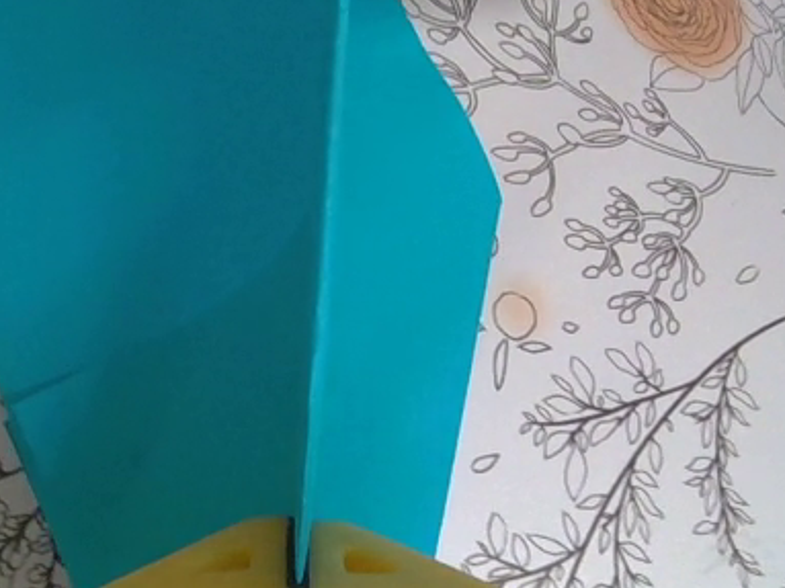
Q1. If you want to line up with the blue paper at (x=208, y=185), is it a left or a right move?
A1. I'd say left.

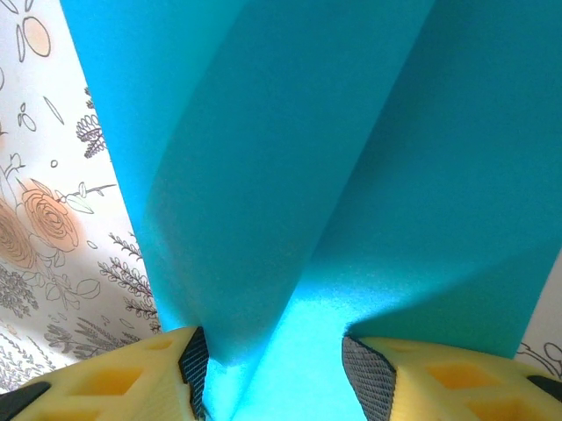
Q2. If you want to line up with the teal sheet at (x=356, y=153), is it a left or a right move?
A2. I'd say right.

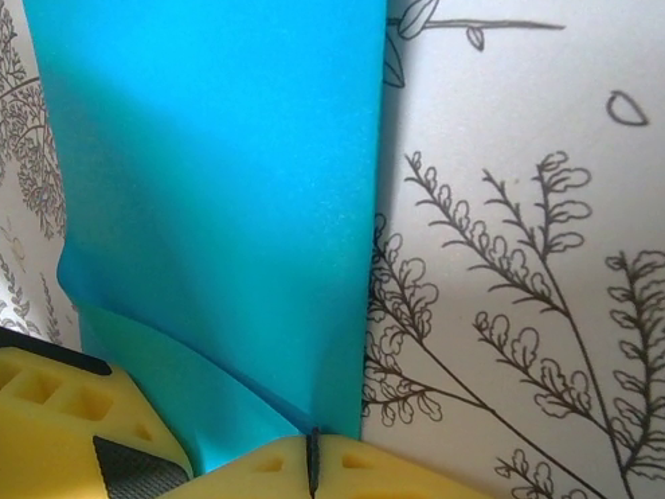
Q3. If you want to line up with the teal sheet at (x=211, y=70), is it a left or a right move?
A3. I'd say left.

